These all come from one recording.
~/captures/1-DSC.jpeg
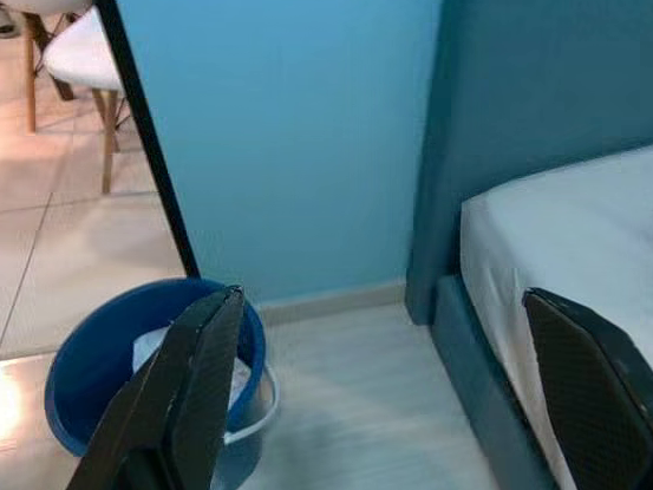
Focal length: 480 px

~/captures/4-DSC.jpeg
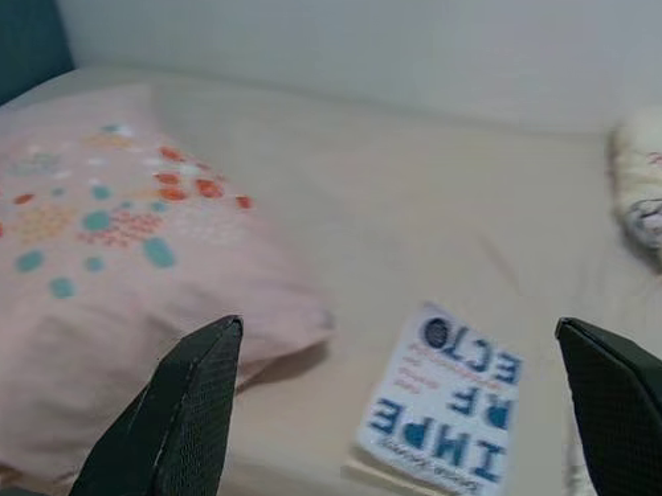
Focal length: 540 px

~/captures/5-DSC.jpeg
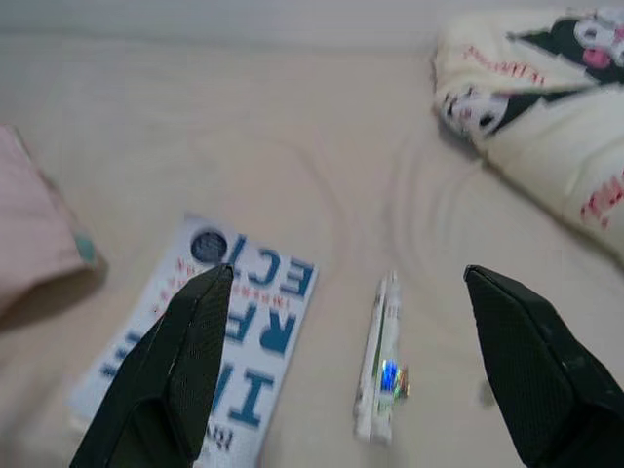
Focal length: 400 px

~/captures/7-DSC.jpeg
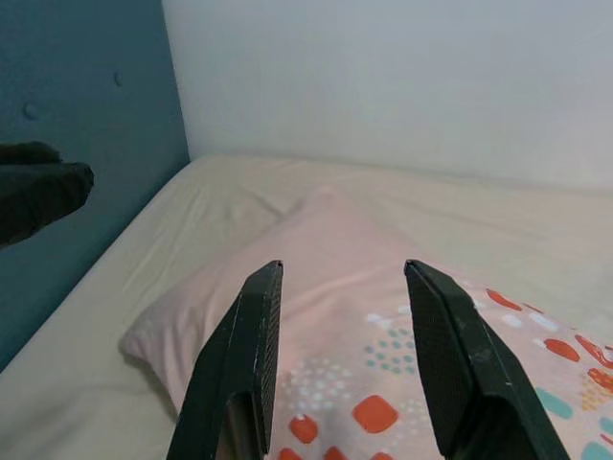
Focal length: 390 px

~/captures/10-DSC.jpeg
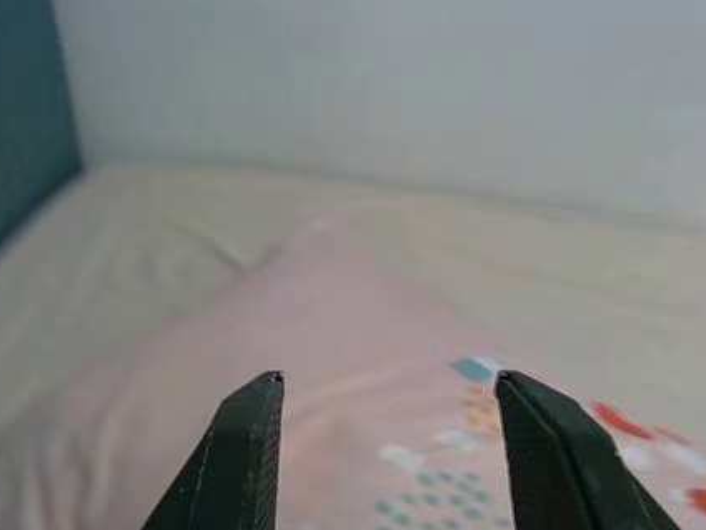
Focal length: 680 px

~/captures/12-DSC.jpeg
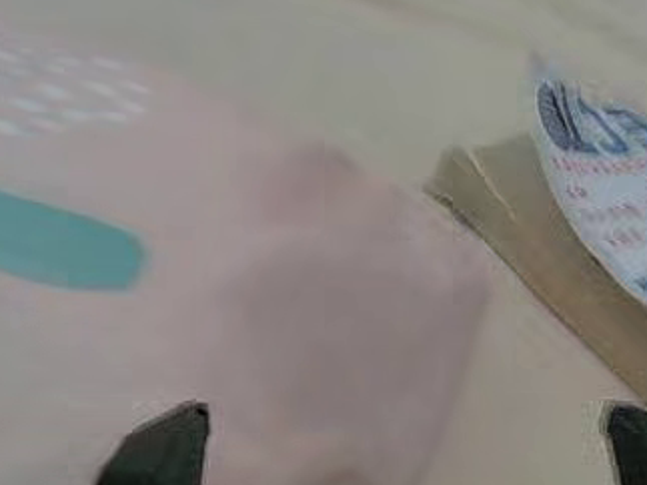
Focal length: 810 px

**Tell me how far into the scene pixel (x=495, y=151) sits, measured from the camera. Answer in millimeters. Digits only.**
393

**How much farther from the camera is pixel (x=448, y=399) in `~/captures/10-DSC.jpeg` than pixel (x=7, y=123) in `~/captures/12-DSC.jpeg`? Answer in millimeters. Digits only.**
199

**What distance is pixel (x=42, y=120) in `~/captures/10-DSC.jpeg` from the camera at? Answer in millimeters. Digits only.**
878

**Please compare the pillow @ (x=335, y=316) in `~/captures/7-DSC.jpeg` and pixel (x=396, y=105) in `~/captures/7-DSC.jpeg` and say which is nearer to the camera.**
pillow @ (x=335, y=316) in `~/captures/7-DSC.jpeg`

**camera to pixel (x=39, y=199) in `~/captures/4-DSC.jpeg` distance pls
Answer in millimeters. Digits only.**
577

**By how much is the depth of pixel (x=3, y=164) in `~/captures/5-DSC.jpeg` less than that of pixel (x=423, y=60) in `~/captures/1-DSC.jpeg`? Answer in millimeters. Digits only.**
311

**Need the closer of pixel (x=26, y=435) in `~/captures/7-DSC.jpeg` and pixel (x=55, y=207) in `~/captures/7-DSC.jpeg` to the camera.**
pixel (x=55, y=207) in `~/captures/7-DSC.jpeg`

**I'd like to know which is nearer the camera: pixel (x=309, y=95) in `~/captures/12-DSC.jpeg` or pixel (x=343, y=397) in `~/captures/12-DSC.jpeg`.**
pixel (x=343, y=397) in `~/captures/12-DSC.jpeg`

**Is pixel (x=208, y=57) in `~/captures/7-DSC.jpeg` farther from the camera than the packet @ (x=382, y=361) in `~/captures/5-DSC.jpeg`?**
Yes.

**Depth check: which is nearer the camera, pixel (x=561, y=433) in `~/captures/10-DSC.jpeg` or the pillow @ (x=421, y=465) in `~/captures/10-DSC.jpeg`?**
pixel (x=561, y=433) in `~/captures/10-DSC.jpeg`

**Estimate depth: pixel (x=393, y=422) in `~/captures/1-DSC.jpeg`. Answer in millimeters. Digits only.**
881

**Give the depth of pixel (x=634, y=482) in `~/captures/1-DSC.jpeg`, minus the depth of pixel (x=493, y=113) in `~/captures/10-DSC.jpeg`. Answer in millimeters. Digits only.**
-848

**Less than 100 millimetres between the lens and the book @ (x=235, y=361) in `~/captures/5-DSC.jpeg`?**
No.

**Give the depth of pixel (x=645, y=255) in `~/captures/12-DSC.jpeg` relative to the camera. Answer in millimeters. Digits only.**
334

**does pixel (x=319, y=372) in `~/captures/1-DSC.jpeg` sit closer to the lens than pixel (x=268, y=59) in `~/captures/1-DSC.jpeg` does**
No.

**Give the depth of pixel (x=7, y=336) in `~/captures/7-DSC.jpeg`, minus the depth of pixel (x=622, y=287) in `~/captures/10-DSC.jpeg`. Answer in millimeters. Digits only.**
-264

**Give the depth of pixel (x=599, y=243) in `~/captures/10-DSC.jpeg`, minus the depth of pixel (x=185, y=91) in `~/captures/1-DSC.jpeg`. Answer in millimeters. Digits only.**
234

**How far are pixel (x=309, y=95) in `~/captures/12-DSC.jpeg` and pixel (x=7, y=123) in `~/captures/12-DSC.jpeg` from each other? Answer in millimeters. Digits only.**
307

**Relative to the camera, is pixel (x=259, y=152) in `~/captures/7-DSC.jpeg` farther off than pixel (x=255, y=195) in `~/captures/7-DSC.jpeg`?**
Yes.

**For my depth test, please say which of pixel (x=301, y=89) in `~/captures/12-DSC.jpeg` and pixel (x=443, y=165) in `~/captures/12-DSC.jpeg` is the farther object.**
pixel (x=301, y=89) in `~/captures/12-DSC.jpeg`

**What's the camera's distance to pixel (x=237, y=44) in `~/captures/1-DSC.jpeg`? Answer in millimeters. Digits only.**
622

